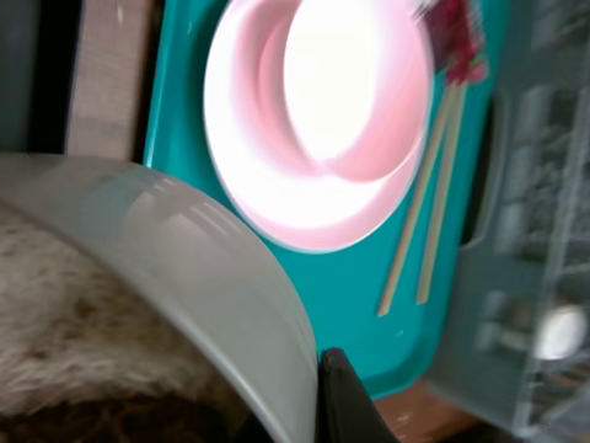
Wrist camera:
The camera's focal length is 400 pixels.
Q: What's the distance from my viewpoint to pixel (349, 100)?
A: About 283 millimeters from the camera.
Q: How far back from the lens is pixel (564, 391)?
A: Its depth is about 446 millimeters.
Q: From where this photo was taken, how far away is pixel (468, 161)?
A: Looks like 381 millimeters.
